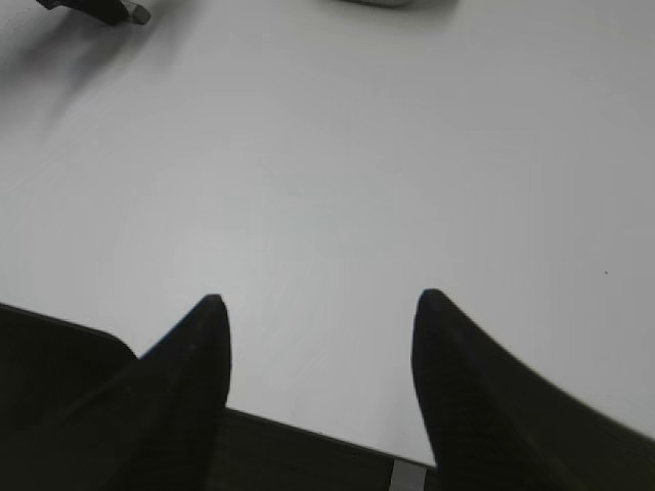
### Along the viewing direction, how far away is the spot at (598, 56) in centimeters?
Looking through the camera, the spot at (598, 56) is about 47.2 cm away.

### Which lies at a shorter distance from the camera: the spot at (601, 189) or the spot at (68, 397)?
Between the spot at (601, 189) and the spot at (68, 397), the one that comes first in depth is the spot at (68, 397).

### Of the two, the spot at (149, 416) and the spot at (363, 58), which is closest to the camera?
Looking at the spot at (149, 416) and the spot at (363, 58), what sits nearer the lens is the spot at (149, 416).

### Distance of the spot at (343, 416) from the lens in centimeters?
The spot at (343, 416) appears at a camera distance of 31.1 cm.

### Would the spot at (251, 383) be more than 17 cm from the camera in this shot? (Y/N)
Y

### How far off is the spot at (598, 56) from the spot at (149, 416) in centimeters?
Measured in 3D, the distance from the spot at (149, 416) to the spot at (598, 56) is 52.0 cm.

